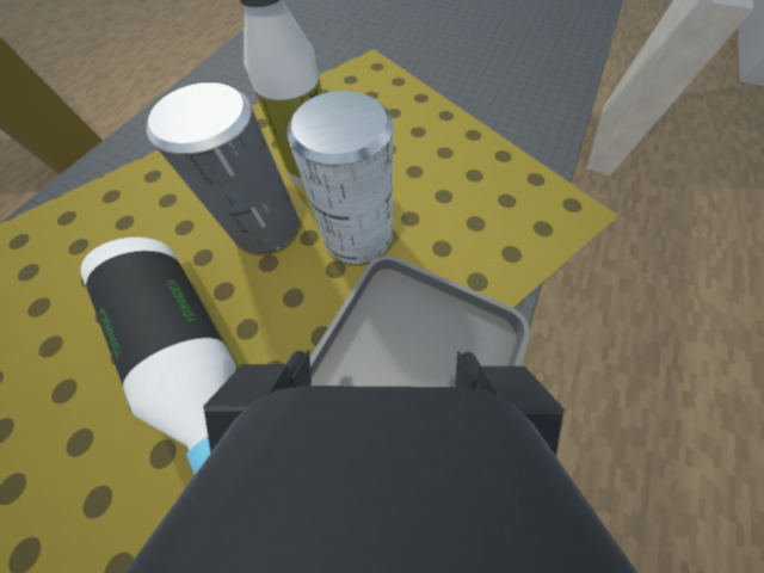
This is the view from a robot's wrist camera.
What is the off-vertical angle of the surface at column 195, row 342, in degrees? 41°
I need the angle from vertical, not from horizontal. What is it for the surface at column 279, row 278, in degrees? 90°
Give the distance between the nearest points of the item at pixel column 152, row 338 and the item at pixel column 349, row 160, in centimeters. 10.9 cm
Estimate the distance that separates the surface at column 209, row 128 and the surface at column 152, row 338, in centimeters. 13.5 cm
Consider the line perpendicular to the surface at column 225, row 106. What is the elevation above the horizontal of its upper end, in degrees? 90°
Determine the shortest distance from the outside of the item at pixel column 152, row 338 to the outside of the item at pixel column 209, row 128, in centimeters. 4.4 cm
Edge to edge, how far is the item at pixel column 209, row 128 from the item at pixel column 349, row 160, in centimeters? 2.6 cm
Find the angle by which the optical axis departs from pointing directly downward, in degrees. 26°
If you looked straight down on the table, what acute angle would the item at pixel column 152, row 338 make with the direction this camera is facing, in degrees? 35°
